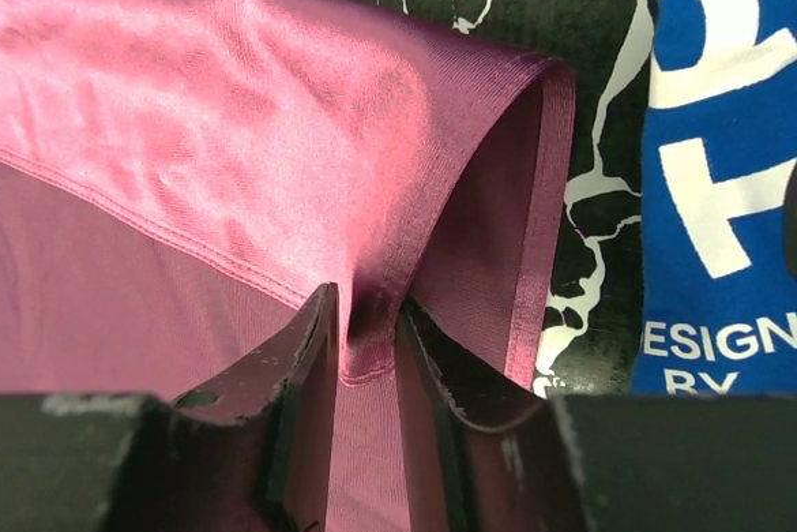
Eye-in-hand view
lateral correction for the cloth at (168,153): left
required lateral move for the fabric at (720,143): right
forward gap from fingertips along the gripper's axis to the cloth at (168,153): 6.5 cm
